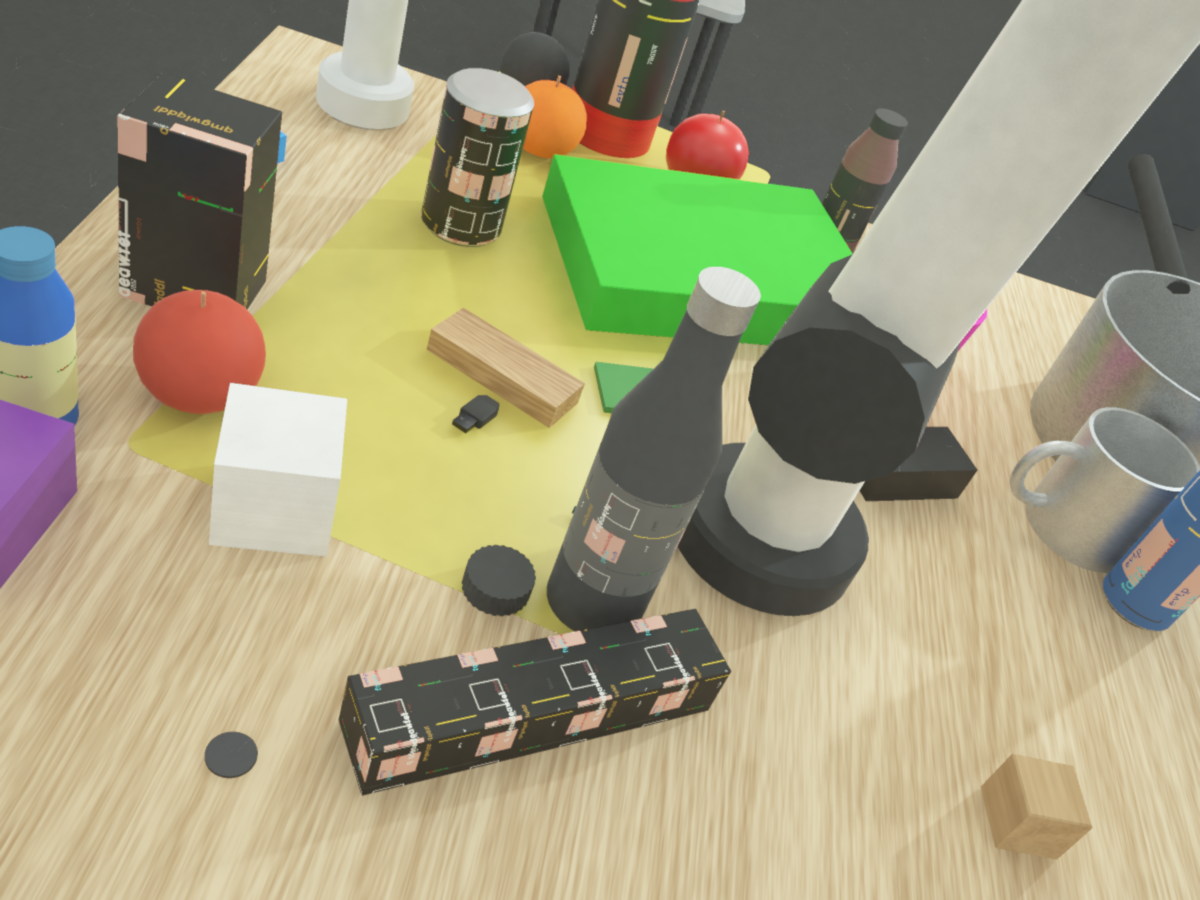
larger camera distance the point at column 911, row 673 or the box at column 526, row 698 = the point at column 911, row 673
closest between the cube at column 277, row 470 and the block at column 505, row 367 = the cube
the point at column 834, row 34 camera depth = 3810 millimetres
the can at column 476, row 156 depth estimate = 841 millimetres
